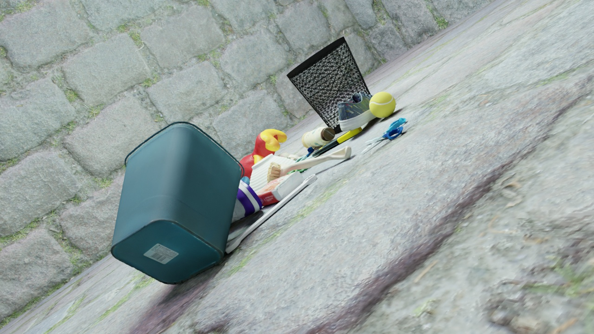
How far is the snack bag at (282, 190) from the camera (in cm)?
95.4
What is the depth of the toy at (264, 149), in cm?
141.4
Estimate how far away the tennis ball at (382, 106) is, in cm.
106.8
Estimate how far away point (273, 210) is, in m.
0.844
